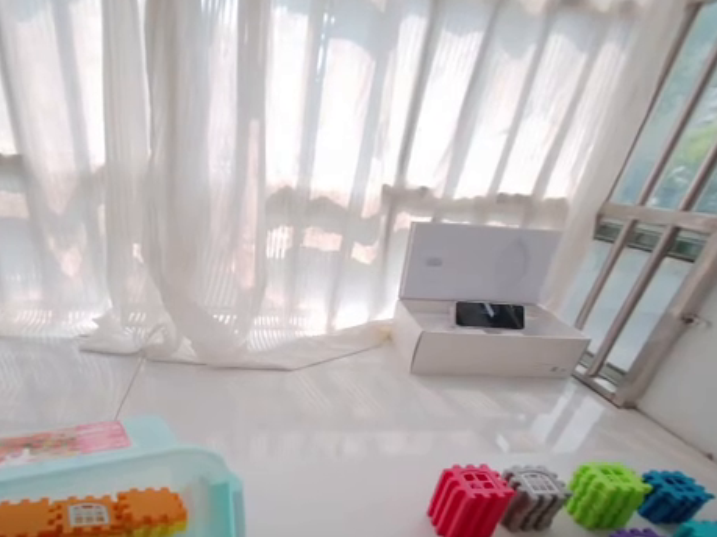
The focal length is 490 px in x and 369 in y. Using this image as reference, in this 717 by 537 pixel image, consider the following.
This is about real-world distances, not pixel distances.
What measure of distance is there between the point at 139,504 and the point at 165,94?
2.562ft

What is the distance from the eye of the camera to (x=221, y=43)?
0.90m

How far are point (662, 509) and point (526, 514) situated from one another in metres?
0.17

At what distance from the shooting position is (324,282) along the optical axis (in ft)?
3.64

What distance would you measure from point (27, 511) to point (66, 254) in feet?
2.36

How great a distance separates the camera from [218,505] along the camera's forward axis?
31.4cm

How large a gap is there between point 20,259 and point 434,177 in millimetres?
861

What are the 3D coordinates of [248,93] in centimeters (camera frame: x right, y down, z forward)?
(-17.7, -35.4, 86.3)

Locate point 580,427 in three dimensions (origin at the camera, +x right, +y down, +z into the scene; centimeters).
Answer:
(46.5, 43.7, 99.6)

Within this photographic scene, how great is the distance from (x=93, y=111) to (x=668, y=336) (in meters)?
1.10

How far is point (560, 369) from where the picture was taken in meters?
1.05

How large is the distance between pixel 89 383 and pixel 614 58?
1.31m

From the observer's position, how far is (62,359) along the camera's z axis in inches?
39.01

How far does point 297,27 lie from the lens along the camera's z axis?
0.91 m

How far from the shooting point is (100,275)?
38.66 inches

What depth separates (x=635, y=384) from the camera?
0.92m

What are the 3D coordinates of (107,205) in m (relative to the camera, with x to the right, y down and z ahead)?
(-0.459, -0.149, 0.918)

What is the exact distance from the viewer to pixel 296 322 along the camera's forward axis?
1143 mm
